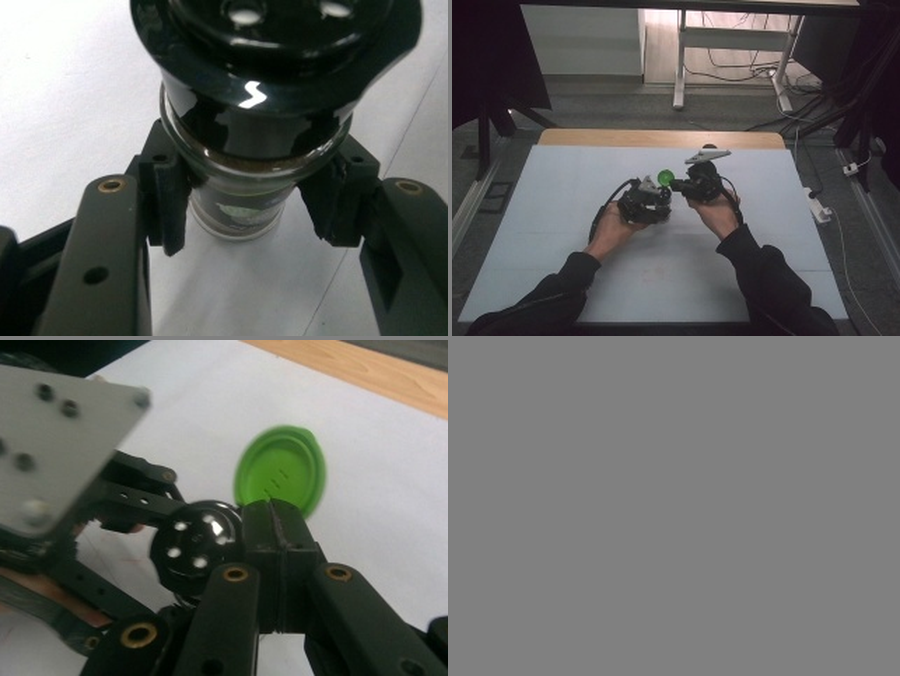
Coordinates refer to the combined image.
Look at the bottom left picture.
Between point <342, 648> and point <256, 490>, the object deeper in the scene is point <256, 490>.
From where the picture was taken, point <149, 457> is about 30.8 cm away.
Seen from the camera, point <338, 376> lies at a depth of 34.7 cm.
The depth of the round bright green plastic lid at <282, 469> exceeds that of point <211, 619> by 5.9 cm.
The estimated depth of point <122, 424> from the camera is 7.8 cm.
The distance separating point <342, 648> and the round bright green plastic lid at <282, 469> is roughly 7.8 cm.
